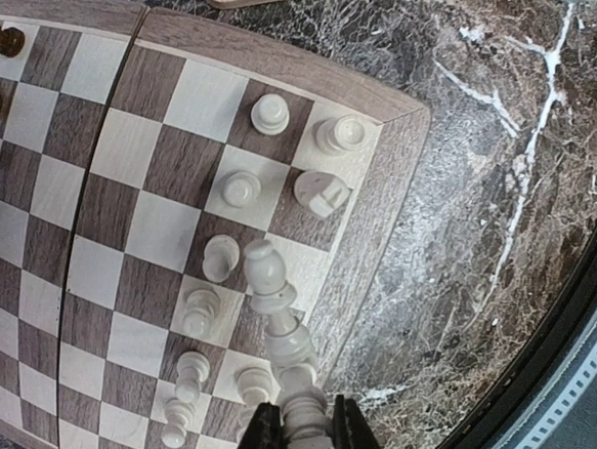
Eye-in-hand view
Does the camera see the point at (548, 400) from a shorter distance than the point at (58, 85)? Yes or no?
no

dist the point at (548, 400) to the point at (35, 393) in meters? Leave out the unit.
0.385

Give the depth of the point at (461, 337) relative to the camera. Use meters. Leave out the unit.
0.203

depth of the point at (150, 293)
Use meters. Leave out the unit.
0.153

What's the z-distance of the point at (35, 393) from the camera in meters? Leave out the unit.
0.155

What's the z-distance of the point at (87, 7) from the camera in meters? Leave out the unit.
0.127

